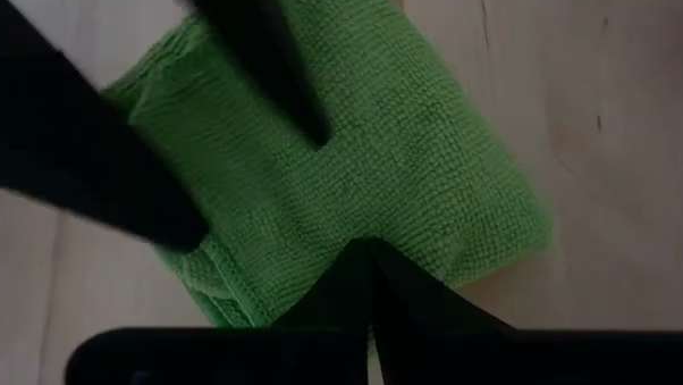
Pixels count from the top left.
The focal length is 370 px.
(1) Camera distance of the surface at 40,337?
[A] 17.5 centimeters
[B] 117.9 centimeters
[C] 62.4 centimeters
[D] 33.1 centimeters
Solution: A
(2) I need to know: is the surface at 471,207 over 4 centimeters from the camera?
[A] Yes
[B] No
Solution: A
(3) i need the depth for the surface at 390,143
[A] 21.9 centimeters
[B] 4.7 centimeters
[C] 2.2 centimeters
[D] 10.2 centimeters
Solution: D
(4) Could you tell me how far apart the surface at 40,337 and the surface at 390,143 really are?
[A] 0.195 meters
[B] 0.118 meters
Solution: A
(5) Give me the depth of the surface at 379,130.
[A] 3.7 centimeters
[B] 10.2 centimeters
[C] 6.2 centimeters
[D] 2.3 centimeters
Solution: B
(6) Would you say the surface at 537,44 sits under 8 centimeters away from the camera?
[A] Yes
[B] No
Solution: B
